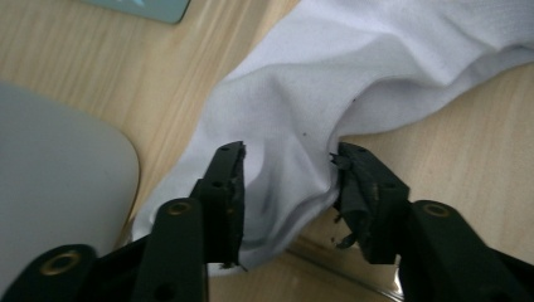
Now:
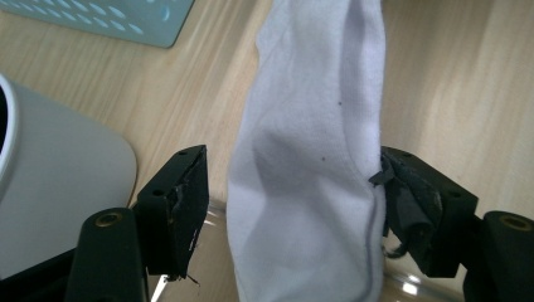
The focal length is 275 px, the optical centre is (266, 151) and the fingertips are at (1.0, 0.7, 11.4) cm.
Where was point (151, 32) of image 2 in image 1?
[154, 4]
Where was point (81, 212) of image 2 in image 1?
[75, 216]
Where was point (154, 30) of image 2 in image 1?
[157, 3]
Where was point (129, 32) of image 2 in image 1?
[128, 3]
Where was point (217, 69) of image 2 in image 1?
[234, 52]
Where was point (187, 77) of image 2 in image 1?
[198, 60]
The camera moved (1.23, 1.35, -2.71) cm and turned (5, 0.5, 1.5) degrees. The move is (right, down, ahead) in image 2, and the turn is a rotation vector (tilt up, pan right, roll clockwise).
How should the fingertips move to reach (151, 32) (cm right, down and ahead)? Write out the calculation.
Match in image 1: (154, 4)
Lens distortion: small
Corrected for the turn = (154, 4) rotated by (-5, -0.5, -1.5) degrees = (152, 36)
Parallax in y = 36 - 32 = 4 px, too small to triangulate
Depth by eye: about 16.9 cm
Right of the camera = (x - centre x) * depth / focal length = (151 - 266) * 16.9 / 275 = -7.1 cm
Down from the camera = (y - centre y) * depth / focal length = (32 - 151) * 16.9 / 275 = -7.3 cm
From the fingertips = (right, down, depth) - fingertips = (-7.1, -7.3, 16.9) - (1.0, 0.7, 11.4) = (-8.1, -8.0, 5.5) cm
Between the fingers? no
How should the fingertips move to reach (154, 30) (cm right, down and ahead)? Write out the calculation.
Match in image 1: (157, 3)
Lens distortion: small
Corrected for the turn = (157, 3) rotated by (-5, -0.5, -1.5) degrees = (155, 35)
Parallax in y = 35 - 30 = 5 px, too small to triangulate
Depth by eye: about 16.9 cm
Right of the camera = (x - centre x) * depth / focal length = (154 - 266) * 16.9 / 275 = -6.9 cm
Down from the camera = (y - centre y) * depth / focal length = (30 - 151) * 16.9 / 275 = -7.4 cm
From the fingertips = (right, down, depth) - fingertips = (-6.9, -7.4, 16.9) - (1.0, 0.7, 11.4) = (-7.9, -8.1, 5.5) cm
Between the fingers? no
